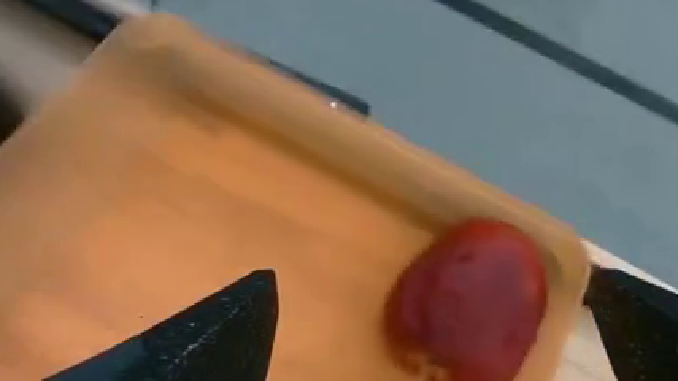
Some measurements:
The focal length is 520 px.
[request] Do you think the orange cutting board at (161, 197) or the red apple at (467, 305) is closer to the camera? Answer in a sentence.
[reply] Checking the orange cutting board at (161, 197) against the red apple at (467, 305), the one with less depth is the red apple.
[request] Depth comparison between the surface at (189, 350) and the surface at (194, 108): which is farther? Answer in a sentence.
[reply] As for the surface at (189, 350) and the surface at (194, 108), the farther away is the surface at (194, 108).
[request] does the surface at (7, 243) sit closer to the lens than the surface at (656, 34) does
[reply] yes
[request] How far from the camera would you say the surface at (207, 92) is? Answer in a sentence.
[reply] Along the camera's viewing axis, the surface at (207, 92) is 30.2 centimeters out.
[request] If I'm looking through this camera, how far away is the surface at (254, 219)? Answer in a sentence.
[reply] The camera sees the surface at (254, 219) at a depth of 30.0 centimeters.
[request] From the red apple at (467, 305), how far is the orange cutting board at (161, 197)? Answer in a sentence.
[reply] The distance of the red apple at (467, 305) from the orange cutting board at (161, 197) is about 18.1 centimeters.
